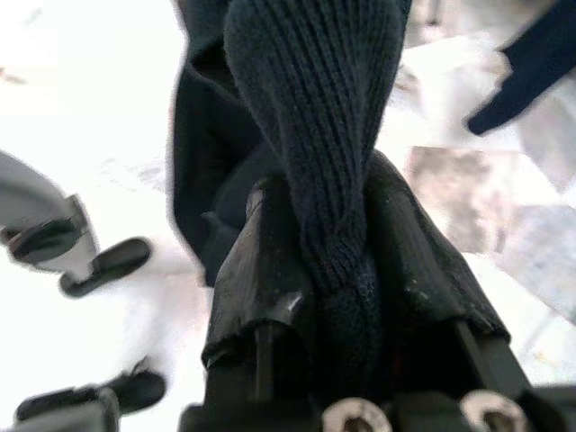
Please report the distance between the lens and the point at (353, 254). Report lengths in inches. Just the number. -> 2.4
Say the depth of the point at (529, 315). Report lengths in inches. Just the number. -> 33.6
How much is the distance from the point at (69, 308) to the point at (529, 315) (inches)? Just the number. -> 39.4
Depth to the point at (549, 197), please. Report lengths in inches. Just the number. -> 38.2
